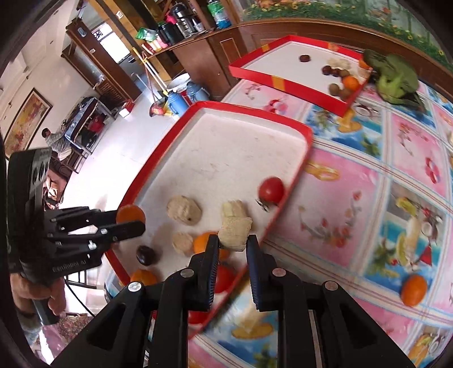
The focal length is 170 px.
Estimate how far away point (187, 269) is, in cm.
8.1
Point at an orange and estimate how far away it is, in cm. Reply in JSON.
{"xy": [129, 212], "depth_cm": 17.1}
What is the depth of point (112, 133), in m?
2.41
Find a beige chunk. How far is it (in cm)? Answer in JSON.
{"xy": [183, 209], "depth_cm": 19.5}
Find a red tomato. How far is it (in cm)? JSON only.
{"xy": [225, 276], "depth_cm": 15.8}
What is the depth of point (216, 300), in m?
0.17
